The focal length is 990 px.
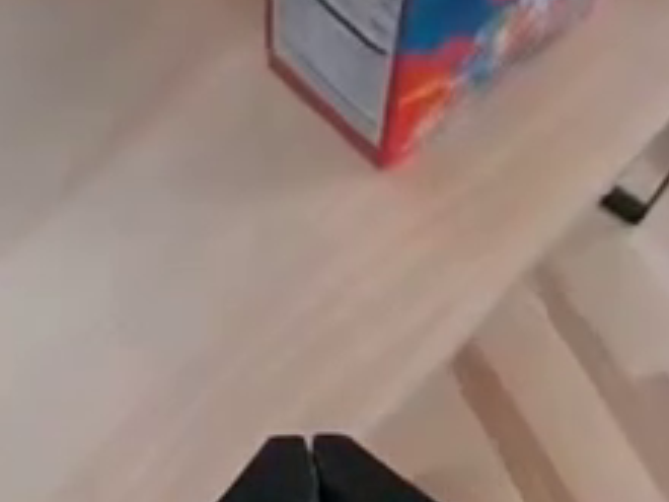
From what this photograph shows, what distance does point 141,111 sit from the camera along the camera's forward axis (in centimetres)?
25.0

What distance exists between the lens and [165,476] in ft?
0.70

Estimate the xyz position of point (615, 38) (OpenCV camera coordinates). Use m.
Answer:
(0.069, -0.053, 0.259)

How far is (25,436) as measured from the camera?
0.708ft

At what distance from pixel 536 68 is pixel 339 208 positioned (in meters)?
0.06

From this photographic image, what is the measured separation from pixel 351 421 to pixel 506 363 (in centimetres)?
17.1

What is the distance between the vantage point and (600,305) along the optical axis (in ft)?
1.27

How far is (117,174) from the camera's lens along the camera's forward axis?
0.24m

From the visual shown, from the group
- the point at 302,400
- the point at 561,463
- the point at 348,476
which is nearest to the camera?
the point at 348,476

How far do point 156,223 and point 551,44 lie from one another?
0.11 m

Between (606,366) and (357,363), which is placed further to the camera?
(606,366)

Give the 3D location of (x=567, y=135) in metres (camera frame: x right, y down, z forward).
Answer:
(0.055, -0.027, 0.246)

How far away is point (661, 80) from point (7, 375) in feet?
0.57

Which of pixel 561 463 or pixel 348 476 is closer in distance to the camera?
pixel 348 476

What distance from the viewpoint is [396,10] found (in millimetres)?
187

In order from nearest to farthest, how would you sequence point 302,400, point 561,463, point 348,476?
1. point 348,476
2. point 302,400
3. point 561,463

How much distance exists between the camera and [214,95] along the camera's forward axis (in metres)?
0.25

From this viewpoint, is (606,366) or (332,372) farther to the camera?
(606,366)

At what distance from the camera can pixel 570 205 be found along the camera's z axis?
0.780 feet

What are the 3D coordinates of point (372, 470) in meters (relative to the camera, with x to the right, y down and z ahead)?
(0.003, 0.021, 0.094)

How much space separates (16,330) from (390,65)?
0.10 m

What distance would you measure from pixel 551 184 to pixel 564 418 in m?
0.15

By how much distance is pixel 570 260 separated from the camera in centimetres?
39.6
